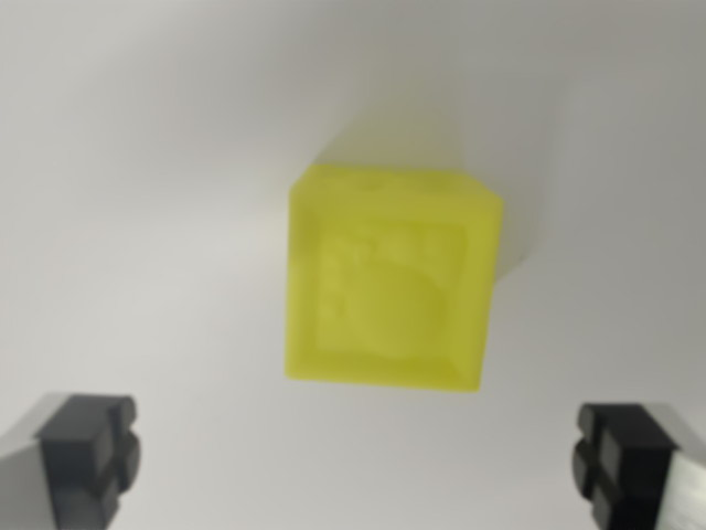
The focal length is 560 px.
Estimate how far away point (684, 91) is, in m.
0.18
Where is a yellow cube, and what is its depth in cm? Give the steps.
Pixel: (393, 247)
Edge pixels: (289, 268), (493, 284)
Span in the image = √((493 - 289)² + (284 - 268)²) = 205 px
True span ≈ 5.3 cm
Distance = focal length × true span / span in the image = 560 × 5.3 / 205 = 14.5 cm
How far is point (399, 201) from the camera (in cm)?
13.8
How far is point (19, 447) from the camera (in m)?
0.09
